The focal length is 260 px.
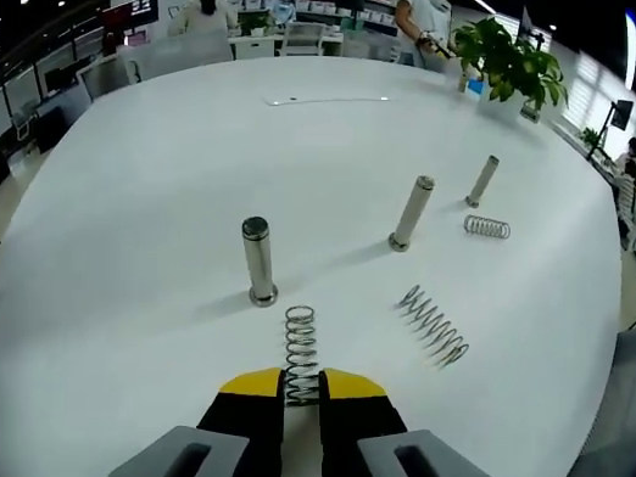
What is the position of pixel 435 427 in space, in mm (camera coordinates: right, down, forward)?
(65, 100, 100)

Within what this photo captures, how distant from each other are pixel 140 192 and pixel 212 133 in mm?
130

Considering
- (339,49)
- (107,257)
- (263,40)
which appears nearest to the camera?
(107,257)

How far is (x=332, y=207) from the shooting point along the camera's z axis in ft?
0.679

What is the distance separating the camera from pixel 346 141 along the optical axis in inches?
11.55

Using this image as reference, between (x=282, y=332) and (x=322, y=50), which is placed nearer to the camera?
(x=282, y=332)

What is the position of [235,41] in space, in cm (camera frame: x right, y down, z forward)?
(-80.1, -202.5, 196.2)

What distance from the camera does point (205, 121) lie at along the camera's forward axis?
0.321 m

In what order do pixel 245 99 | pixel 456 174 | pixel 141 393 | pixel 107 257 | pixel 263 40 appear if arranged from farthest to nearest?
1. pixel 263 40
2. pixel 245 99
3. pixel 456 174
4. pixel 107 257
5. pixel 141 393

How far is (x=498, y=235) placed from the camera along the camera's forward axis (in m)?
0.206

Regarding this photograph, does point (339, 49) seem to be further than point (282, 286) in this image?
Yes

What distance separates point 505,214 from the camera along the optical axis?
23.6 centimetres

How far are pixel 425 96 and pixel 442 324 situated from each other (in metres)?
0.622

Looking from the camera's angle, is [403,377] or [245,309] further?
[245,309]

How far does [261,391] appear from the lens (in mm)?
78

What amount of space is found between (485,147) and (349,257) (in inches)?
15.12

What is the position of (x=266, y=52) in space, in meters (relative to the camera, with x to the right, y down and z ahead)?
(-0.516, -1.973, 2.164)

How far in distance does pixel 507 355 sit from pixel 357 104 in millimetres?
429

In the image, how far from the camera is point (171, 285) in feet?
0.476

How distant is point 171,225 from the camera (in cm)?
18.0

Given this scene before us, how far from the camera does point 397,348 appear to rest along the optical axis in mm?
132

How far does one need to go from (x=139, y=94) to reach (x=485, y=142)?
0.827 meters

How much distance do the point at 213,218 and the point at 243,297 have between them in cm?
7.5
